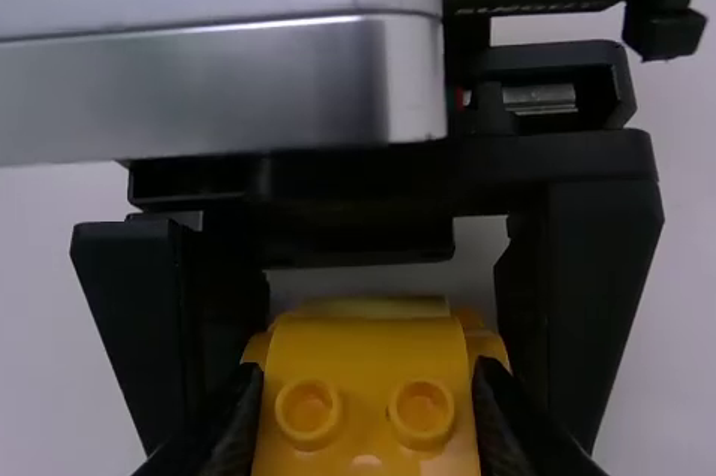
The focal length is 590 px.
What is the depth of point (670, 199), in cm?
17.8
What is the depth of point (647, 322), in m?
0.152
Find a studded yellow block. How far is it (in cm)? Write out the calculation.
Position in the image: (366, 436)
Endpoints: (261, 416), (472, 416)
Span in the image = 472 - 261 = 211 px
True span: about 3.1 cm
Depth = focal length * true span / span in the image = 590 * 3.1 / 211 = 8.7 cm
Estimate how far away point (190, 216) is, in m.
0.110
